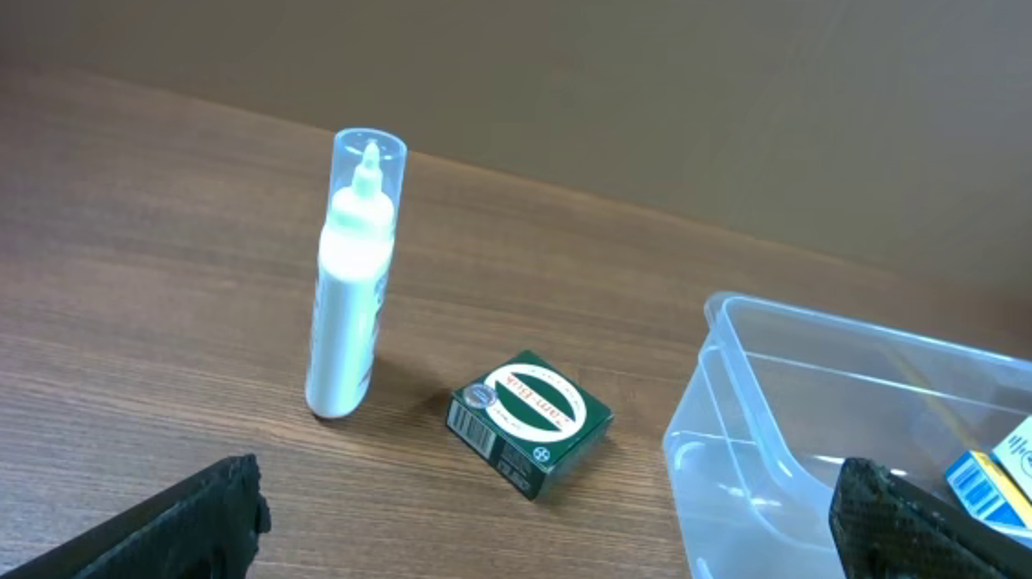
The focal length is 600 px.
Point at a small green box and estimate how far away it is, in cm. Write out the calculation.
Location: (526, 420)
Edge pixels: (482, 377), (576, 461)
Size in pixels = √((576 − 482)² + (461 − 377)²) = 126 px
Real size ≈ 6.5 cm
Distance = focal length × real size ÷ size in pixels = 600 × 6.5 ÷ 126 = 31.0 cm
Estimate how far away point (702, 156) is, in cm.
60.6
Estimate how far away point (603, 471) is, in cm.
31.7
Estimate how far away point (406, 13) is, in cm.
52.4
